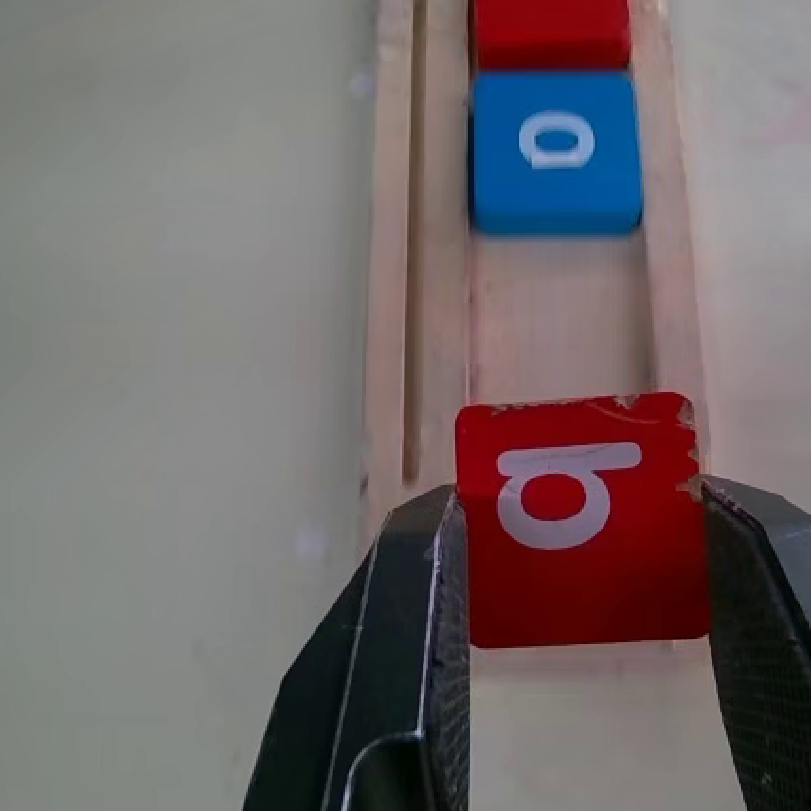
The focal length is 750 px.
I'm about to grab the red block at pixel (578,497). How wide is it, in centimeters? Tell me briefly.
3.0cm or so.

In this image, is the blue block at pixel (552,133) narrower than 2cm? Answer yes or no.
No

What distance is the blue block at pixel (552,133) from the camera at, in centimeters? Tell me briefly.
About 13.9cm from the camera.

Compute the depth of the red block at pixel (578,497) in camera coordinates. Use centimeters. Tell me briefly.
9.6cm.

